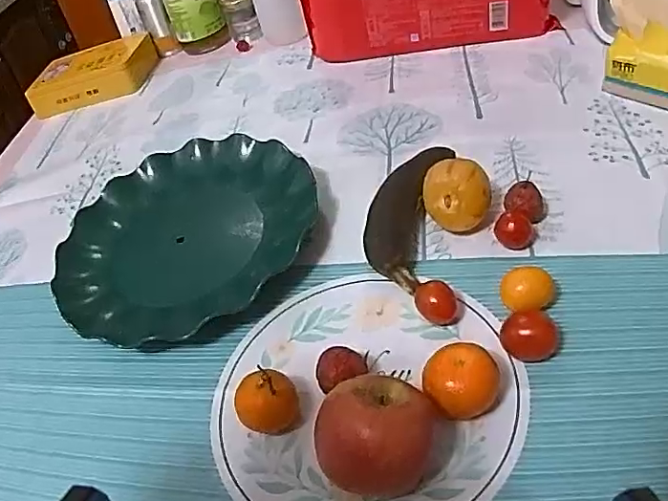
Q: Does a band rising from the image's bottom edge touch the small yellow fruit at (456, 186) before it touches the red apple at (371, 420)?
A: no
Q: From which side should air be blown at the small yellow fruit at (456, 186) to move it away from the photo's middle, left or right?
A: left
